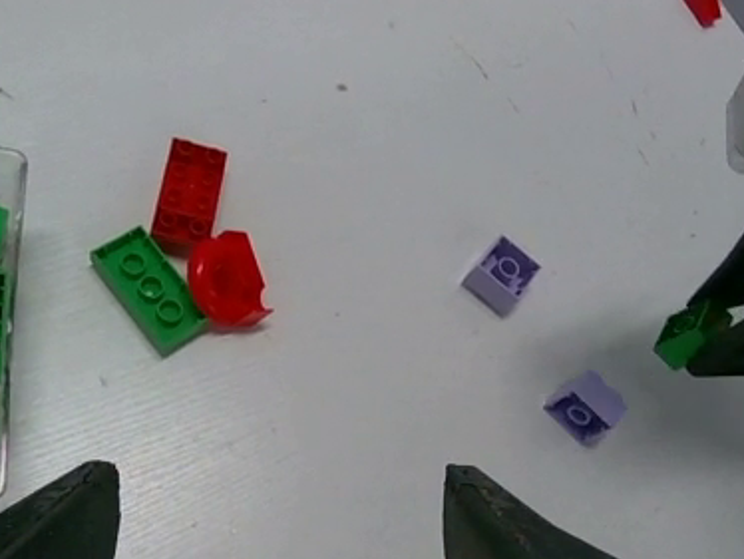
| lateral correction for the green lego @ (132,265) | left |
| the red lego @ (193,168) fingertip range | 315 millimeters |
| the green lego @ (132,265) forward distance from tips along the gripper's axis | 230 millimeters |
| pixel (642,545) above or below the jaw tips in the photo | below |
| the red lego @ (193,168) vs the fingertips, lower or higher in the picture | higher |
